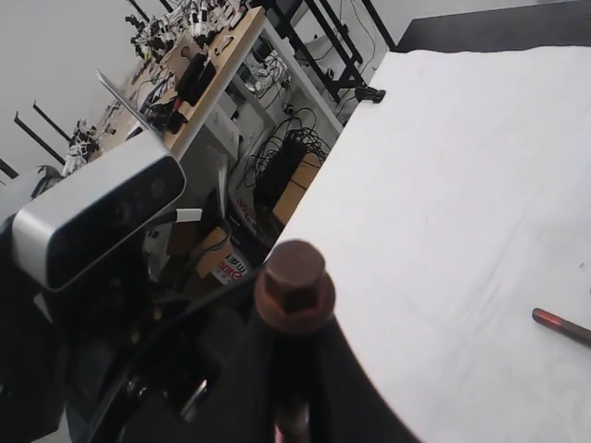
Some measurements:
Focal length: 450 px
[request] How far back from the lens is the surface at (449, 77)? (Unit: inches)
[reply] Around 23.5 inches.
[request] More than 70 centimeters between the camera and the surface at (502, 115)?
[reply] No.
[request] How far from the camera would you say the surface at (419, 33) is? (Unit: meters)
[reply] Around 0.716 meters.
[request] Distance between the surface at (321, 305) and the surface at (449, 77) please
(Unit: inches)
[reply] Around 22.6 inches.
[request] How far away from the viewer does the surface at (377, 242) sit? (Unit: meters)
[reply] Around 0.537 meters.
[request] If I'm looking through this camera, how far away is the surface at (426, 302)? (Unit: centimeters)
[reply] Around 44.7 centimeters.
